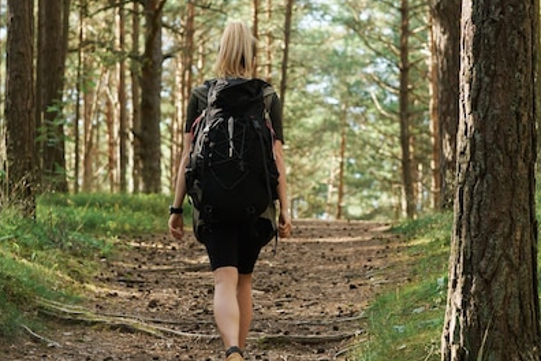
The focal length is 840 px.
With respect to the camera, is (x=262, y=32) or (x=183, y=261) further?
(x=262, y=32)

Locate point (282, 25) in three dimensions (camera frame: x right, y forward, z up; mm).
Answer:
(518, 37214, 6924)

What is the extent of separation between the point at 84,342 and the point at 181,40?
2928cm

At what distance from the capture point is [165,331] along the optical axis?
7.50 meters

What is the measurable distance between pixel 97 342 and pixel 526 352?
3.94m

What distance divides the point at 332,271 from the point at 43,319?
436cm

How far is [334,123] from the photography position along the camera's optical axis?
42488 mm

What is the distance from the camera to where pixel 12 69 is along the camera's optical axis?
10553mm

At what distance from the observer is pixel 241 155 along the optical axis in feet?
17.0

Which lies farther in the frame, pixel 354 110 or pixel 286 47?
pixel 354 110

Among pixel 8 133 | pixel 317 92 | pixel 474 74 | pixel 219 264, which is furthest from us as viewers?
pixel 317 92

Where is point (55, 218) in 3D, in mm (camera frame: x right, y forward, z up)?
(-2894, 11260, -504)

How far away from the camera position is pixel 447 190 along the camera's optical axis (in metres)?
12.9

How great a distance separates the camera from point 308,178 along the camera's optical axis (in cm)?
4959

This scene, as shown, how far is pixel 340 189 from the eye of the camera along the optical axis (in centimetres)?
4354

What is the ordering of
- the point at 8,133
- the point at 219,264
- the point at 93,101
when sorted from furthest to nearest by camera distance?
1. the point at 93,101
2. the point at 8,133
3. the point at 219,264

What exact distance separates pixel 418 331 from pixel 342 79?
118ft

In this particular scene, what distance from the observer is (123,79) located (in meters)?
27.8

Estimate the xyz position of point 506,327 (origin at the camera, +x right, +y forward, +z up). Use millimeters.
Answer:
(1213, 4335, -755)

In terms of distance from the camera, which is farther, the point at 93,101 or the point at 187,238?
the point at 93,101

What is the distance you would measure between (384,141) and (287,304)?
32664 mm

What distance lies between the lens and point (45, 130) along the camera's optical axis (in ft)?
41.0

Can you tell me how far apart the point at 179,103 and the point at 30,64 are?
89.5 feet
